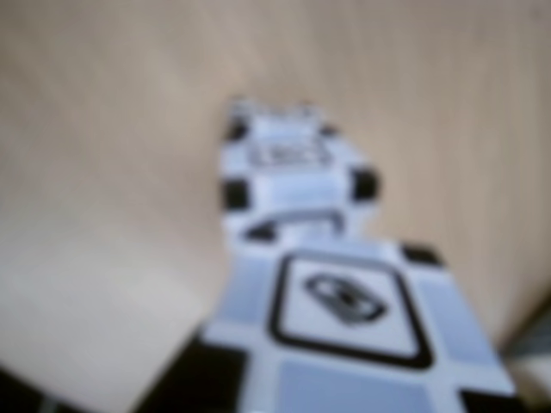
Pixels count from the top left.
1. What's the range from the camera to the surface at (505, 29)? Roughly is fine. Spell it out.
Twelve centimetres.
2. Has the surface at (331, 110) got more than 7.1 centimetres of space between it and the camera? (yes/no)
Yes.
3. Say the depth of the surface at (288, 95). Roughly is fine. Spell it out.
Fifteen centimetres.
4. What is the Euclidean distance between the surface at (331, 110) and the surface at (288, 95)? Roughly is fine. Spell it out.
Three centimetres.
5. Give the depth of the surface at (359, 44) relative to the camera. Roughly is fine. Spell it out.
Thirteen centimetres.
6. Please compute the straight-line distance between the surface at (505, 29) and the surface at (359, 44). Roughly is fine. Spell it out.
Nine centimetres.
